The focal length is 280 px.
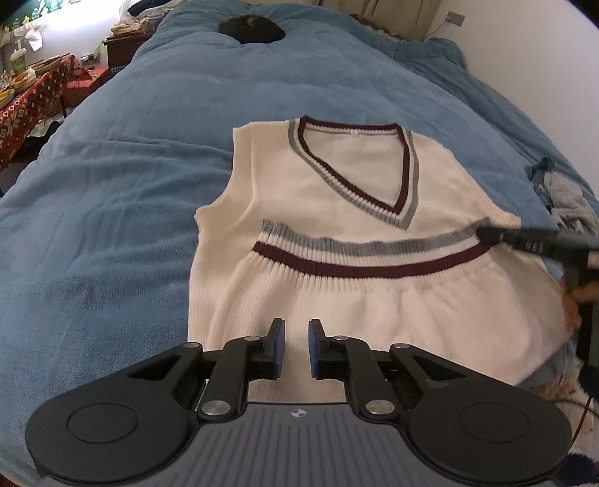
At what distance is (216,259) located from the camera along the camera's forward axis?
201 mm

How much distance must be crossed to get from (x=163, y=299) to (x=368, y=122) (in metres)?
0.419

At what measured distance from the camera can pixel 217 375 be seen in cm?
7.5

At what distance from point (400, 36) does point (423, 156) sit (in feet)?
5.741

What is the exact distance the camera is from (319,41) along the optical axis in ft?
2.564

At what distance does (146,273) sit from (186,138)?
0.723 ft

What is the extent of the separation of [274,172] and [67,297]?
0.813ft

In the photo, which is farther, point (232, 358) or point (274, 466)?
point (232, 358)

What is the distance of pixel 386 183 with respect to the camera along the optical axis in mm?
339

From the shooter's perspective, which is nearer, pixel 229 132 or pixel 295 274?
pixel 295 274

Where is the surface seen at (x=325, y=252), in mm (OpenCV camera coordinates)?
(24, -7, 249)

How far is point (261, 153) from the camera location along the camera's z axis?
1.042 feet

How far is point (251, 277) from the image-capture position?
0.649 ft

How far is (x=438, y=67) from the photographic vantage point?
106.5 centimetres

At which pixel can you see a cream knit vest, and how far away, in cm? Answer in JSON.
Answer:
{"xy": [337, 240], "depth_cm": 26.3}

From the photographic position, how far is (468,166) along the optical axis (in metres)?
0.399

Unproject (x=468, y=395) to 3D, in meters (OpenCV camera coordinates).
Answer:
(0.045, 0.036, 0.058)

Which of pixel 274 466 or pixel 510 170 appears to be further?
pixel 510 170

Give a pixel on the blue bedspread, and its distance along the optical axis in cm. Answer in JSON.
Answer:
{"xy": [112, 225], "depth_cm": 19.1}
